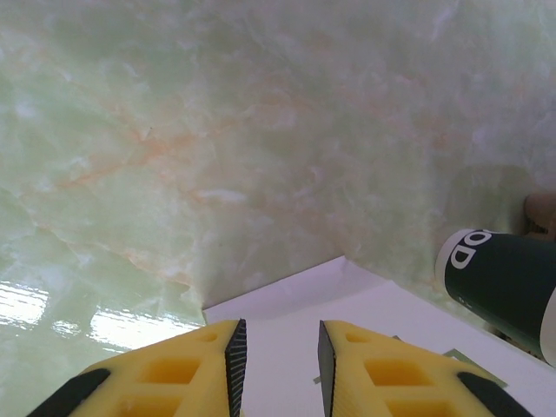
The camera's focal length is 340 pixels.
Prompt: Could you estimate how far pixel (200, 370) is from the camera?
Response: 6.3 centimetres

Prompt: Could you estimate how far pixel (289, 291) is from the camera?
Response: 22.6 centimetres

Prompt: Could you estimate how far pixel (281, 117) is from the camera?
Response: 21.5 centimetres

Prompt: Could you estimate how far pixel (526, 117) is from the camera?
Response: 29.7 centimetres

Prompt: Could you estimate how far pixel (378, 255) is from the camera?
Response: 26.6 centimetres

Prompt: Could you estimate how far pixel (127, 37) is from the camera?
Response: 17.6 centimetres

